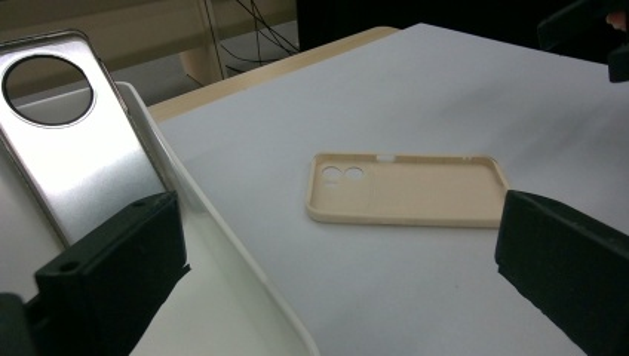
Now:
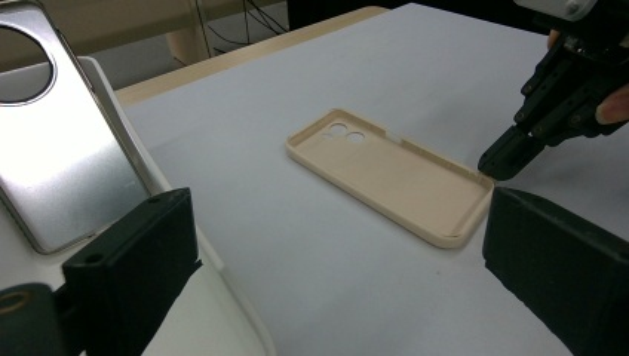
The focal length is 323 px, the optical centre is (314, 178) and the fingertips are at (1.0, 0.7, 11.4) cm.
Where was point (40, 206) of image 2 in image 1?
[73, 211]
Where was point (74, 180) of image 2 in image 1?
[105, 189]
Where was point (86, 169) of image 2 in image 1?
[116, 180]
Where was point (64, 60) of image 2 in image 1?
[104, 86]
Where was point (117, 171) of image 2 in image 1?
[145, 181]
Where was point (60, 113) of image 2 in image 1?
[97, 134]
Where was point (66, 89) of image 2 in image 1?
[104, 112]
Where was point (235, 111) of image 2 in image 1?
[254, 130]
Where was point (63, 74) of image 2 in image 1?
[102, 99]
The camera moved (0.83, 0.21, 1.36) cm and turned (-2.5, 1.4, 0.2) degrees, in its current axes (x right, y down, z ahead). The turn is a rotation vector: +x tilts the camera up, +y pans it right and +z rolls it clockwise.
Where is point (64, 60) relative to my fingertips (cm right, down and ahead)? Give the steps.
Match in image 1: (104, 86)
Lens distortion: small
Corrected for the turn = (104, 86) rotated by (2.5, -1.4, -0.2) degrees = (89, 70)
Parallax in x = 89 - 64 = 25 px
Pixels from centre = 89 - 314 = -225 px
Depth = (focal length * move right - pixels from centre * move ahead) / parallax = (323 * 0.83 - (-225) * 1.36) / 25 = (268.09 - (-306)) / 25 = 574.09 / 25 = 23.0 cm
Right of the camera ~ -18.0 cm
Down from the camera ~ -8.5 cm
From the fingertips = (right, down, depth) - fingertips = (-18.0, -8.5, 23.0) - (1.0, 0.7, 11.4) = (-19.0, -9.2, 11.6) cm
Between the fingers? no
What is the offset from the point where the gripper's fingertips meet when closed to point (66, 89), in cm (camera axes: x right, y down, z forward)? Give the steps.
Match in image 1: (104, 112)
Lens distortion: small, but the shift is too small to rely on once the turn is undone
Estimated depth ~ 22.9 cm
Right of the camera ~ -17.8 cm
Down from the camera ~ -6.4 cm
From the fingertips = (right, down, depth) - fingertips = (-17.8, -6.4, 22.9) - (1.0, 0.7, 11.4) = (-18.8, -7.1, 11.5) cm
Between the fingers? no
